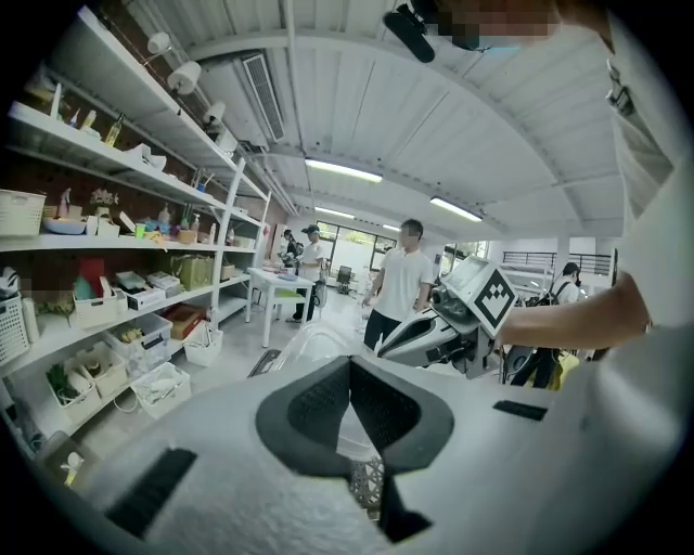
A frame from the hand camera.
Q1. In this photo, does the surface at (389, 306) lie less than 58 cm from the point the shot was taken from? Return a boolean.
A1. False

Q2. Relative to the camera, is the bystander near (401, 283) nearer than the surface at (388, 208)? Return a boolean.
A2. True

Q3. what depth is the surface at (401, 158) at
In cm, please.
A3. 217.3

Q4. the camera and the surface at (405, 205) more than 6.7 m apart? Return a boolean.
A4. False

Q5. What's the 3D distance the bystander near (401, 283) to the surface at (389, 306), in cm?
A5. 22.8

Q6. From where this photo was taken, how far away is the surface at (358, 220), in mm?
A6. 4818

